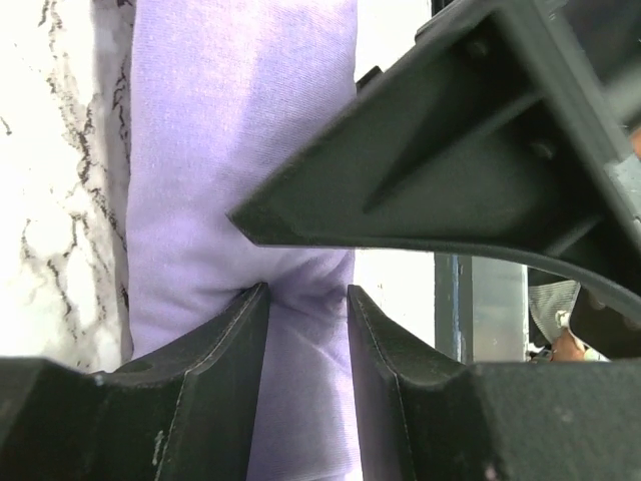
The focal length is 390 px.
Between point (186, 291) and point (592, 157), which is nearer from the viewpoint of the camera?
point (592, 157)

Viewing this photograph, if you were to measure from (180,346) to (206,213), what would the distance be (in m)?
0.044

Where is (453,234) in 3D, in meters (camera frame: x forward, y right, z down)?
(0.106, 0.035, -0.003)

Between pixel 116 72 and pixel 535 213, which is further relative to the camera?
pixel 116 72

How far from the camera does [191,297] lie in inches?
4.89

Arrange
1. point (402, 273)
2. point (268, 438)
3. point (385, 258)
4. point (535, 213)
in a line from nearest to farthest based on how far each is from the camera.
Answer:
point (535, 213)
point (268, 438)
point (385, 258)
point (402, 273)

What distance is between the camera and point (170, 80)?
0.111 meters

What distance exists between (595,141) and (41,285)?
148 mm

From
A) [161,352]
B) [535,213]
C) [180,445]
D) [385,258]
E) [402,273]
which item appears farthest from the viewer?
[402,273]

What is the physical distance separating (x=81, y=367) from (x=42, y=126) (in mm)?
73

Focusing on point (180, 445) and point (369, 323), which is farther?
point (369, 323)

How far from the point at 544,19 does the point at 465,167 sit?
0.035 meters

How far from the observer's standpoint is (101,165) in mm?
128

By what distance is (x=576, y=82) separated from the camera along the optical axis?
0.266ft

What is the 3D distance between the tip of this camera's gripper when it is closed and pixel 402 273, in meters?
0.183

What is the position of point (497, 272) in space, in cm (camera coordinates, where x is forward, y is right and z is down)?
(59.8, 26.6, 4.1)

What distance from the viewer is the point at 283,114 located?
12.0 cm

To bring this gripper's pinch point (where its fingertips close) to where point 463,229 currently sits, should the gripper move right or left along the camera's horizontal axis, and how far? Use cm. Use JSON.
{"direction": "right", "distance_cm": 4.4}

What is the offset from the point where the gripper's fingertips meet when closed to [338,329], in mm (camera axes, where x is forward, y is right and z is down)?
(-2, 12, 13)

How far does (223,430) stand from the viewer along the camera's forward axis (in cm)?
8.6

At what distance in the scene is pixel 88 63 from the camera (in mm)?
125

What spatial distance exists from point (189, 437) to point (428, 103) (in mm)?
86

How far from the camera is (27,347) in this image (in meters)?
0.109

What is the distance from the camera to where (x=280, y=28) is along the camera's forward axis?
116mm

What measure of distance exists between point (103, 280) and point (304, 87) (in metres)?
0.089

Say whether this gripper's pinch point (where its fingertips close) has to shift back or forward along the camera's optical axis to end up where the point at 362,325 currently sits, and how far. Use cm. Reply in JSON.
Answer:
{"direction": "back", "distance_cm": 4.5}

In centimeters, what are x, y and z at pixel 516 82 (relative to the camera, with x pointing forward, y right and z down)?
(8.6, 4.3, -3.6)
